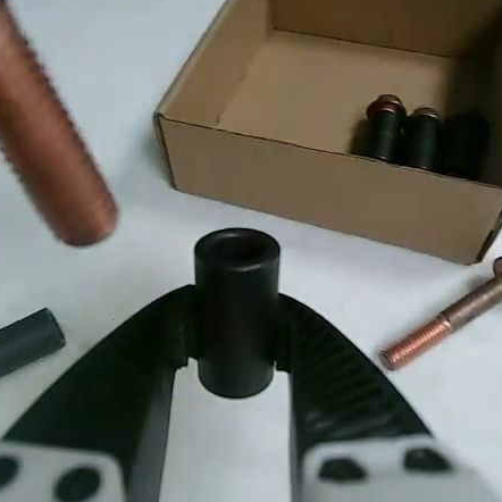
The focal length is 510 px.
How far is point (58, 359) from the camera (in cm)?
21.3
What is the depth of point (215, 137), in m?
0.223
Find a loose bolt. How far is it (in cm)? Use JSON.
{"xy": [465, 307], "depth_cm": 20.9}
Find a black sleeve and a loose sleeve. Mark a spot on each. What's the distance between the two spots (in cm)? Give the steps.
Black sleeve: pixel (235, 307), depth ≈ 11.6 cm
Loose sleeve: pixel (14, 344), depth ≈ 20.0 cm
Offset in the image plane ≈ 9.3 cm
Depth offset = 20.0 - 11.6 = 8.4 cm
Straight-line distance = sqrt(offset in the image plane^2 + depth offset^2) = sqrt(9.3^2 + 8.4^2) = 12.5 cm
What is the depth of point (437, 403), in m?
0.196
